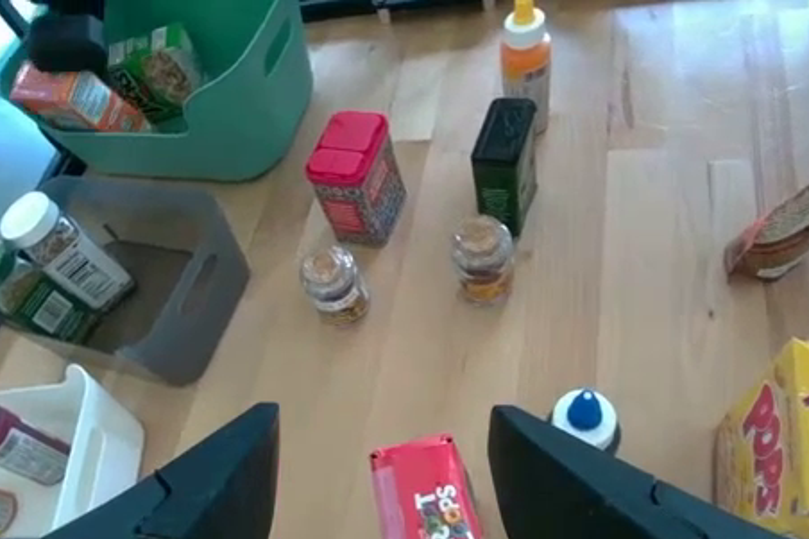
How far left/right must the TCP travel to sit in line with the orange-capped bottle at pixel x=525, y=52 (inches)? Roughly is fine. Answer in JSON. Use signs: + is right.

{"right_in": 5}

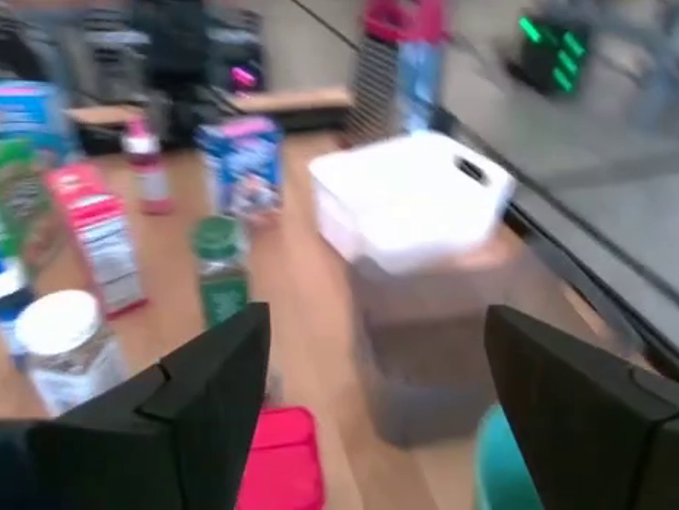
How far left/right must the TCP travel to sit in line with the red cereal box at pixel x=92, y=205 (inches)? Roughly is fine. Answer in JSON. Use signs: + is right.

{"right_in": -8}

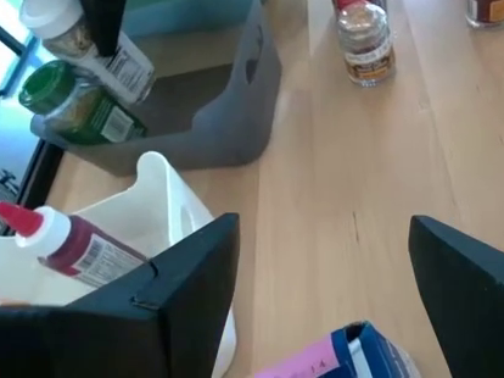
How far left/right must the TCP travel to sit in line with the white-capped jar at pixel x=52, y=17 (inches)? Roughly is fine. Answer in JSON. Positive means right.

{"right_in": -7}

